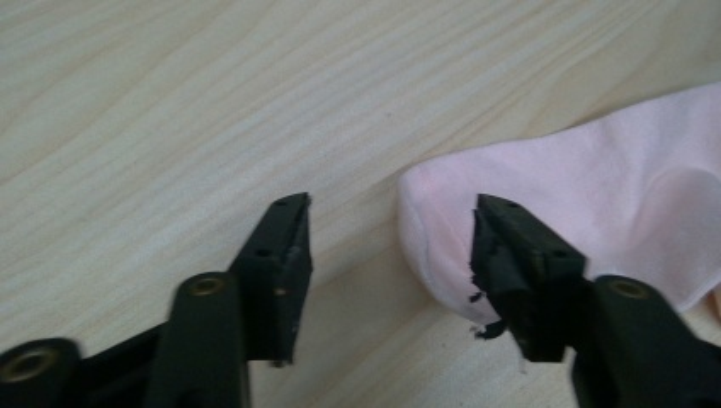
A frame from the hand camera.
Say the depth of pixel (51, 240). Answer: 5 inches
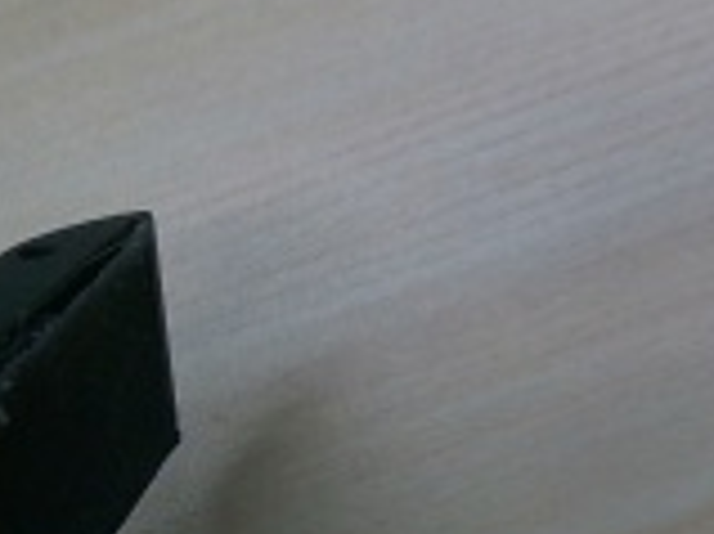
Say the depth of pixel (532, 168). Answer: 5 inches
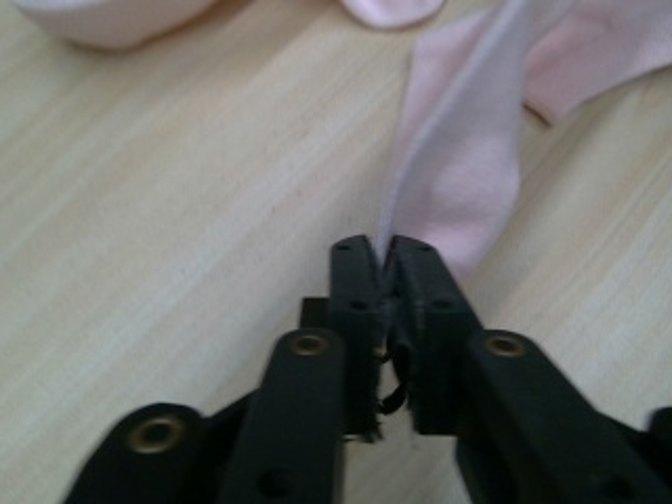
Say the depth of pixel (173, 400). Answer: 5 inches
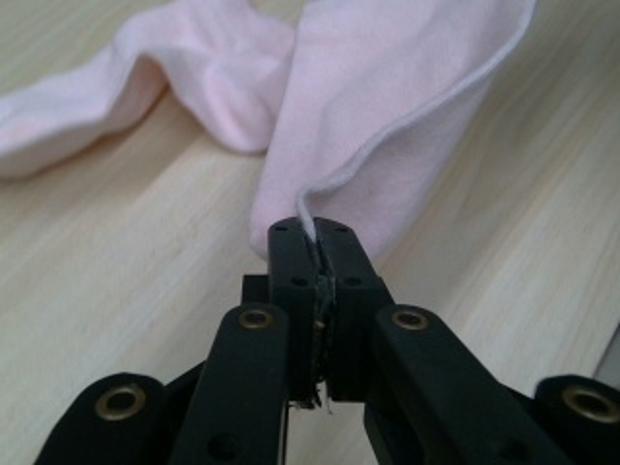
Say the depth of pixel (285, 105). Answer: 5 inches
